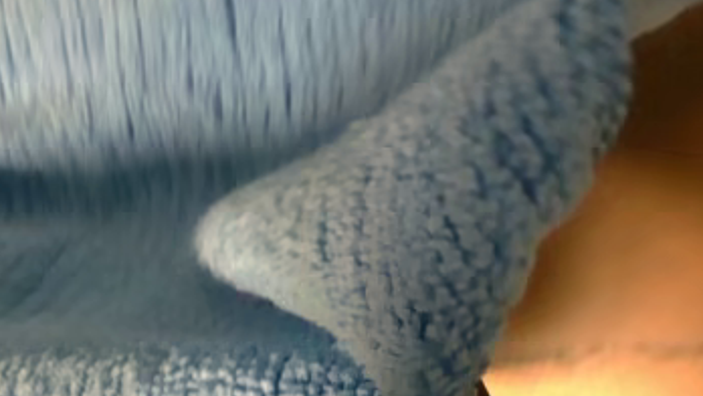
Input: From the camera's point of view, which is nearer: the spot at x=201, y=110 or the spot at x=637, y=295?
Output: the spot at x=637, y=295
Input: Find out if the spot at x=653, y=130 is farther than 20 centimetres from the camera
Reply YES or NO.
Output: NO
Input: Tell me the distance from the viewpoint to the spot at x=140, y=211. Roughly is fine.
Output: approximately 19 centimetres
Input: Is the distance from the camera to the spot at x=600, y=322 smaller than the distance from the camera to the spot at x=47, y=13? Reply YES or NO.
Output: YES
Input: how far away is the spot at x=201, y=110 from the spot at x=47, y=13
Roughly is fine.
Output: approximately 5 centimetres
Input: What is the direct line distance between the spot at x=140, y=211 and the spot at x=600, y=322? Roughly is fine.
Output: approximately 12 centimetres
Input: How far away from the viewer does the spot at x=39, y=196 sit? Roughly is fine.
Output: approximately 20 centimetres
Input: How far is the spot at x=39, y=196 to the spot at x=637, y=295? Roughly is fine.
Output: approximately 16 centimetres
